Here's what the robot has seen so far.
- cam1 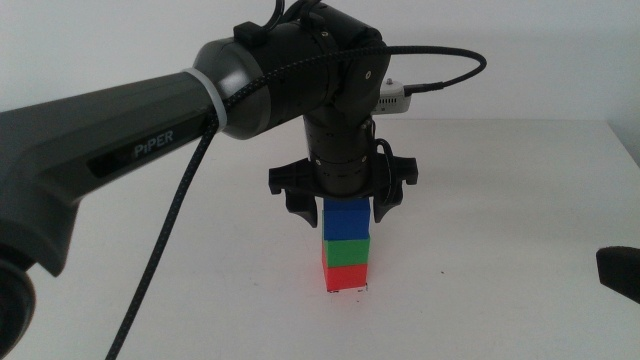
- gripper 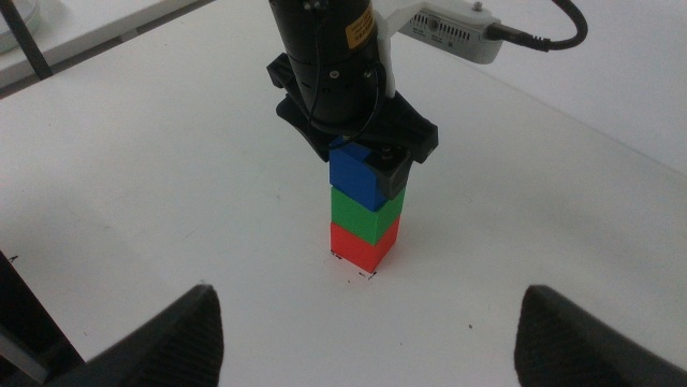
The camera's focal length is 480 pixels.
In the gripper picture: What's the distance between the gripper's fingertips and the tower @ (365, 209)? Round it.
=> 30cm
